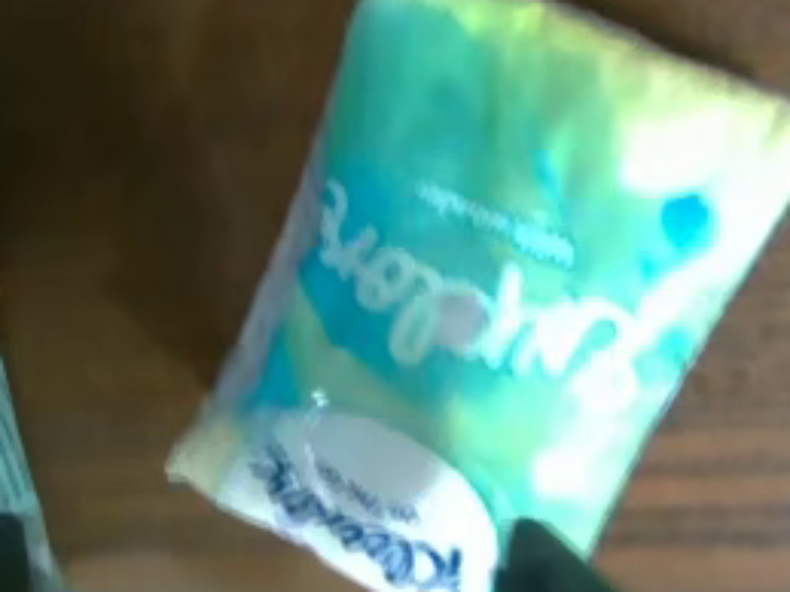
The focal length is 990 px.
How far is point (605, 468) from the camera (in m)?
0.113
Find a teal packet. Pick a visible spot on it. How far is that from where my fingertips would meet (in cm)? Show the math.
Where the fingertips would meet: at (257, 570), depth ≈ 9.5 cm
Teal packet: at (556, 178), depth ≈ 10.5 cm
Ahead = object depth − fingertip depth = 10.5 − 9.5 = 1.0 cm
Right of the fingertips ≈ 3.2 cm
Down from the fingertips ≈ -3.8 cm
Total distance = √(ahead² + right² + down²) = √(1.0² + 3.2² + (-3.8)²) = 5.1 cm
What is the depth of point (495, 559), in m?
0.114
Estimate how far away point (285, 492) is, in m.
0.120
